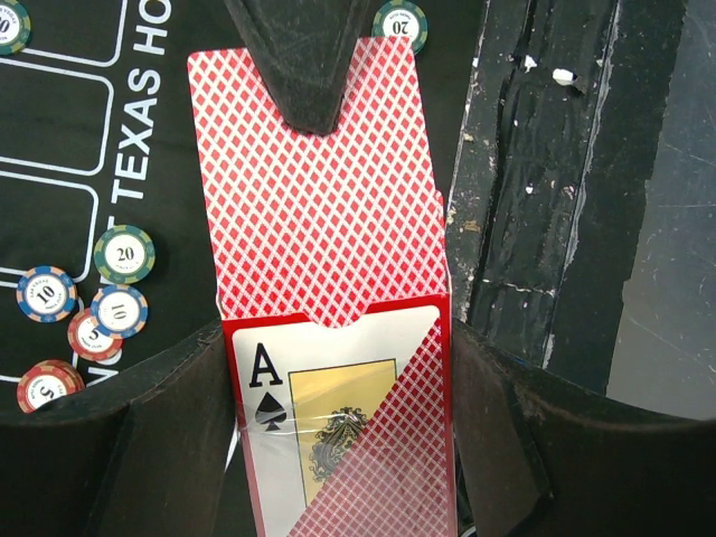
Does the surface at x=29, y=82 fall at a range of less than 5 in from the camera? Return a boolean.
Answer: false
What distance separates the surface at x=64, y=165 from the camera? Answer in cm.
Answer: The camera is 31.4 cm from the surface at x=64, y=165.
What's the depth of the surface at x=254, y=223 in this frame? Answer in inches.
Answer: The depth is 4.7 in.
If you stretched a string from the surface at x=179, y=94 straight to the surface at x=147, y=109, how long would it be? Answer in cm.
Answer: Roughly 2.6 cm.
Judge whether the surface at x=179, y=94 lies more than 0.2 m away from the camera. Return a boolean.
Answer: true
